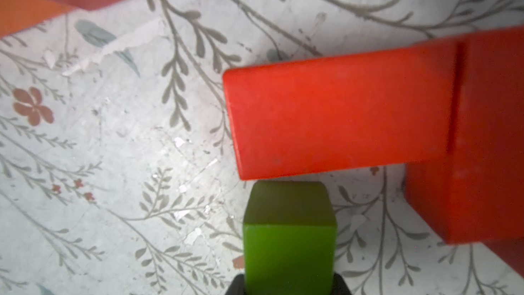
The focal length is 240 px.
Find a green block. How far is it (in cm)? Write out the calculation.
Position in the image: (289, 219)
Edges: (245, 274), (332, 274)
Span in pixels = 332 − 245 = 87 px
True span ≈ 2.7 cm
Distance from the camera = focal length × true span ÷ span in pixels = 240 × 2.7 ÷ 87 = 7.4 cm
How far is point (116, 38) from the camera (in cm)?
8.4
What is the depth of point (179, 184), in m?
0.101
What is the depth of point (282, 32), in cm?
8.4
